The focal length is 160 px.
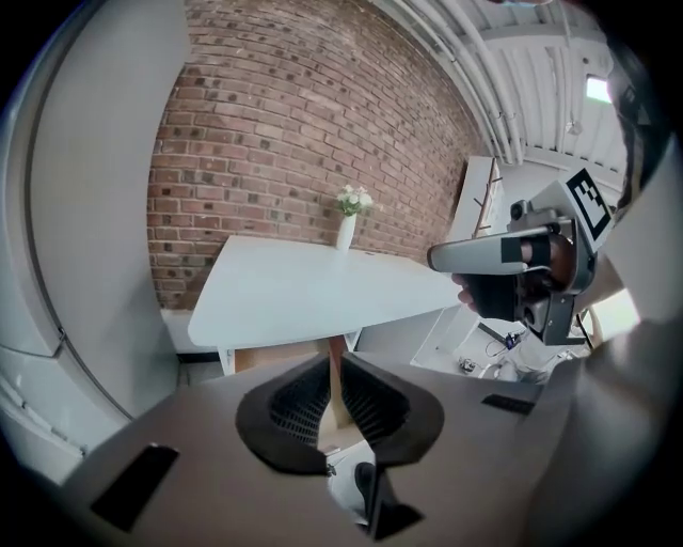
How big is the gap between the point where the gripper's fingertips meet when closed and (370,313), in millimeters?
232

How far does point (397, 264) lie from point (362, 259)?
0.248m

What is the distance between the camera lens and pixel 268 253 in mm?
519

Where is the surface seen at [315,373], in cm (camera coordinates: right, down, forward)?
(-1.4, 5.8, 8.4)

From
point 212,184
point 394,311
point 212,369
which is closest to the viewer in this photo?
point 394,311

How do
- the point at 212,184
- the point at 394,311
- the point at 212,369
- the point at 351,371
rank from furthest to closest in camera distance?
the point at 212,369 → the point at 212,184 → the point at 394,311 → the point at 351,371

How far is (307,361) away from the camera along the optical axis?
8.9cm

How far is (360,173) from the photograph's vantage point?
0.792 m

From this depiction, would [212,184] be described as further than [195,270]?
No

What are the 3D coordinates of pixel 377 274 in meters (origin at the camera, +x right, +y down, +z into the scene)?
(0.149, 0.002, 0.618)

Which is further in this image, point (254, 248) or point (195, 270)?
point (195, 270)

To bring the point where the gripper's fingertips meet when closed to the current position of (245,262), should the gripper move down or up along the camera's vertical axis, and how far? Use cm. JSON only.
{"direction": "up", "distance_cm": 8.4}

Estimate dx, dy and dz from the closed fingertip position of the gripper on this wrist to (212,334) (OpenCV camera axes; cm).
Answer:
(-17.4, 2.8, 6.3)

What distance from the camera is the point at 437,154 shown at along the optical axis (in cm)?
100.3

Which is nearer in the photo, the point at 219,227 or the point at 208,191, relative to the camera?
the point at 208,191

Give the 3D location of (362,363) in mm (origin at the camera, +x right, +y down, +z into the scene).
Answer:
(14, 54, 88)

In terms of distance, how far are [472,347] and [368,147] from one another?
2.148 m

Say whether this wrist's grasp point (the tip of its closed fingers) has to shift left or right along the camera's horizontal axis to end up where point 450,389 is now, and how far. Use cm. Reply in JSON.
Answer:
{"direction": "right", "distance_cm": 3.9}

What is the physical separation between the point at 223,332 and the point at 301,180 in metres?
0.703

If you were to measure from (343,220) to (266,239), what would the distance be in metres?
0.383

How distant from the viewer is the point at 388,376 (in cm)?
7.1

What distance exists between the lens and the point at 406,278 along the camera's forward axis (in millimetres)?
670

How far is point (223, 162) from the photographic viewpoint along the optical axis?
0.481m

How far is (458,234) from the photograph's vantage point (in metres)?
1.320

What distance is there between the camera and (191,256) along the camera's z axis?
0.557 m

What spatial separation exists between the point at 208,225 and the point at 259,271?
0.435m

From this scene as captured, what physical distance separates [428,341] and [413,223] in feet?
2.900
